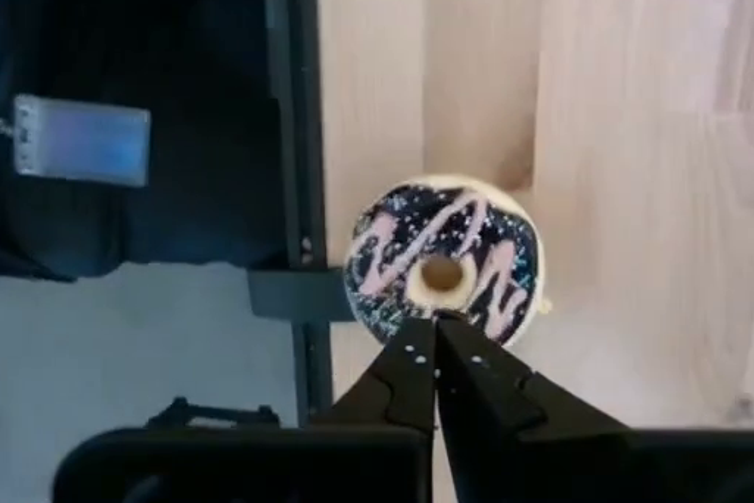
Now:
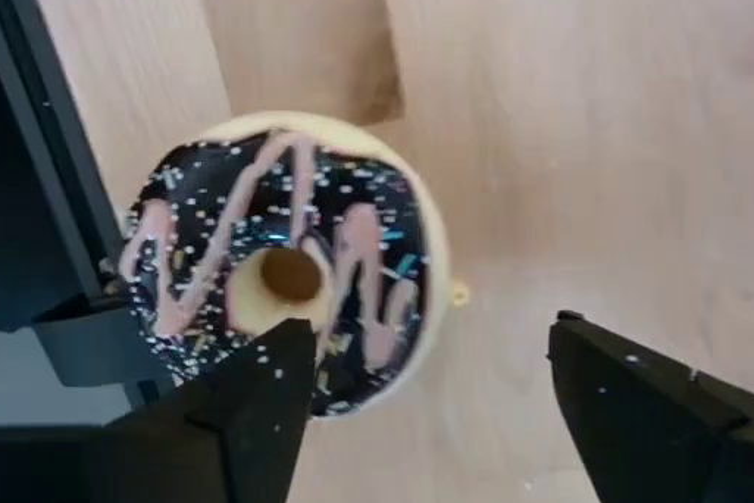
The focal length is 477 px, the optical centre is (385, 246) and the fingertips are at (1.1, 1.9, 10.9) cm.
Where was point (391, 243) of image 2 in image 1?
[518, 266]
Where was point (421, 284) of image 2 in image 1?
[530, 293]
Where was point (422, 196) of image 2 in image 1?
[538, 242]
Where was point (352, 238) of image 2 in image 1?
[496, 259]
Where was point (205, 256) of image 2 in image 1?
[406, 251]
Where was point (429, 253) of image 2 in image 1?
[537, 276]
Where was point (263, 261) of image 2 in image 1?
[426, 261]
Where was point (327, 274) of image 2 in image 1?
[472, 276]
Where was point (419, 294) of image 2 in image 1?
[527, 299]
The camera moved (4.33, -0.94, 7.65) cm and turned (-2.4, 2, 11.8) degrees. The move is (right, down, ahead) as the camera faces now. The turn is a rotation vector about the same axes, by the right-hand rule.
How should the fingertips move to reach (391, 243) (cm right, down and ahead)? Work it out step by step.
Same point in image 1: (518, 266)
Lens distortion: small
Corrected for the turn = (518, 266) rotated by (2.4, -2, -11.8) degrees = (500, 220)
Shift in x = 500 − 391 = 109 px
Pixels from centre = 500 − 385 = 115 px
Depth = (focal length × move right − pixels from centre × move ahead) / shift = (477 × 4.33 − 115 × 7.65) / 109 = (2065.41 − 879.75) / 109 = 1185.66 / 109 = 10.9 cm
Right of the camera = (x − centre x) × depth / focal length = (391 − 385) × 10.9 / 477 = 0.1 cm
Down from the camera = (y − centre y) × depth / focal length = (243 − 246) × 10.9 / 477 = -0.1 cm
Offset = (right, down, depth) − fingertips = (0.1, -0.1, 10.9) − (1.1, 1.9, 10.9) = (-1.0, -2.0, 0.0) cm
Between the fingers? maybe
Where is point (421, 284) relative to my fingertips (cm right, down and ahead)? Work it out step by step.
Same point in image 1: (530, 293)
Lens distortion: small
Corrected for the turn = (530, 293) rotated by (2.4, -2, -11.8) degrees = (516, 244)
Shift in x = 516 − 421 = 95 px
Pixels from centre = 516 − 385 = 131 px
Depth = (focal length × move right − pixels from centre × move ahead) / shift = (477 × 4.33 − 131 × 7.65) / 95 = (2065.41 − 1002.15) / 95 = 1063.26 / 95 = 11.2 cm
Right of the camera = (x − centre x) × depth / focal length = (421 − 385) × 11.2 / 477 = 0.8 cm
Down from the camera = (y − centre y) × depth / focal length = (284 − 246) × 11.2 / 477 = 0.9 cm
Offset = (right, down, depth) − fingertips = (0.8, 0.9, 11.2) − (1.1, 1.9, 10.9) = (-0.3, -1.0, 0.3) cm
Between the fingers? maybe
